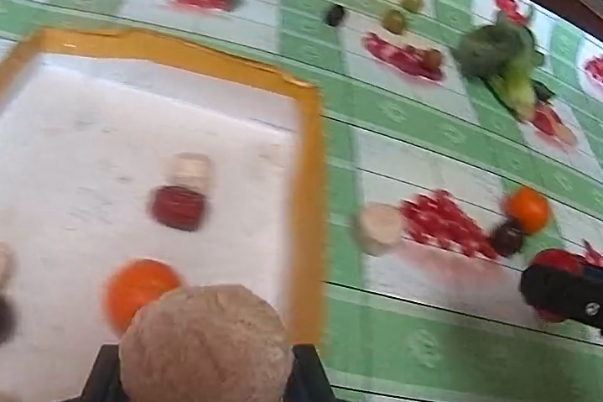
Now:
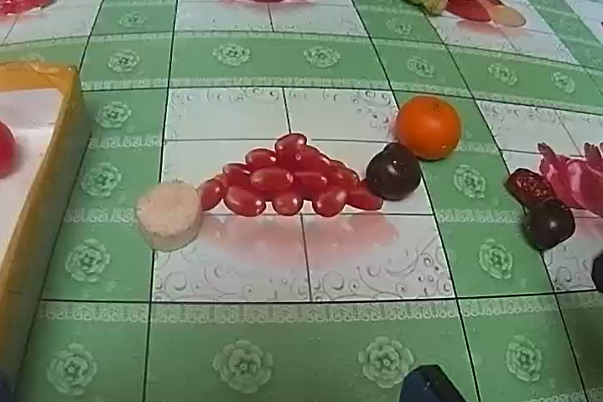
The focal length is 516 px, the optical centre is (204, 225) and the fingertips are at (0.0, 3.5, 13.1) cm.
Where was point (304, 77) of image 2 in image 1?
[443, 147]
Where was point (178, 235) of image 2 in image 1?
[389, 245]
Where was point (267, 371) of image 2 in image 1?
[440, 354]
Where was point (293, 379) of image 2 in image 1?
[456, 363]
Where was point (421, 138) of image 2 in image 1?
[525, 216]
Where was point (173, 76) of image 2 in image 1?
[354, 116]
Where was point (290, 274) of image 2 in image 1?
[447, 291]
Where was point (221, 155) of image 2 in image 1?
[398, 192]
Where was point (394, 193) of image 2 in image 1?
[506, 251]
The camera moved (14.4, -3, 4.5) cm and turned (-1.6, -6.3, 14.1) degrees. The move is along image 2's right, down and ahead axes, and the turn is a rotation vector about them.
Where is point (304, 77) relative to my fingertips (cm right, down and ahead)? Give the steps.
In image 1: (443, 147)
Lens distortion: too large to triangulate
Depth by eye ≈ 30.0 cm
Right of the camera ≈ 6.1 cm
Down from the camera ≈ -9.0 cm
From the fingertips = (right, down, depth) - fingertips = (6.1, -9.0, 30.0) - (0.0, 3.5, 13.1) = (6.1, -12.5, 16.9) cm
Would closing now pinch that exact spot? no
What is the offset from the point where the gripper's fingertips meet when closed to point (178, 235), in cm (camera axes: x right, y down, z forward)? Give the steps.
In image 1: (389, 245)
Lens distortion: small
Without the rotation = (389, 245) rotated by (1.6, 6.3, -14.1) degrees = (453, 176)
Disparity in x = 453 - 178 = 275 px
Pixels from centre = 453 - 204 = 249 px
Depth = (focal length · move right - pixels from centre · move ahead) / disparity = (516 · 14.4 - 249 · 4.5) / 275 = (7430.4 - 1120.5) / 275 = 6309.9 / 275 = 22.9 cm
Right of the camera = (x - centre x) · depth / focal length = (178 - 204) · 22.9 / 516 = -1.2 cm
Down from the camera = (y - centre y) · depth / focal length = (235 - 225) · 22.9 / 516 = 0.4 cm
From the fingertips = (right, down, depth) - fingertips = (-1.2, 0.4, 22.9) - (0.0, 3.5, 13.1) = (-1.2, -3.1, 9.8) cm
Would closing now pinch that exact spot? no
